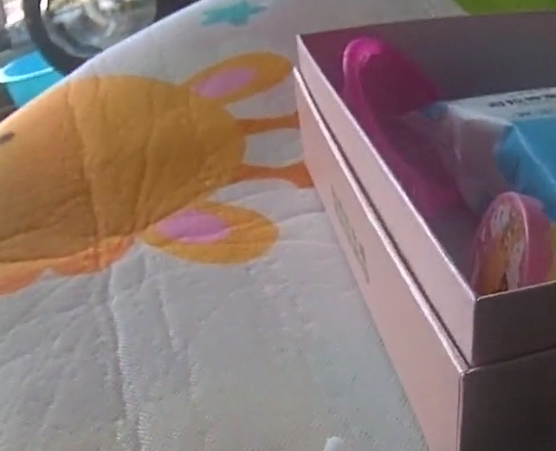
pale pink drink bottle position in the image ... Not in frame
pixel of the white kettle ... No white kettle in this image
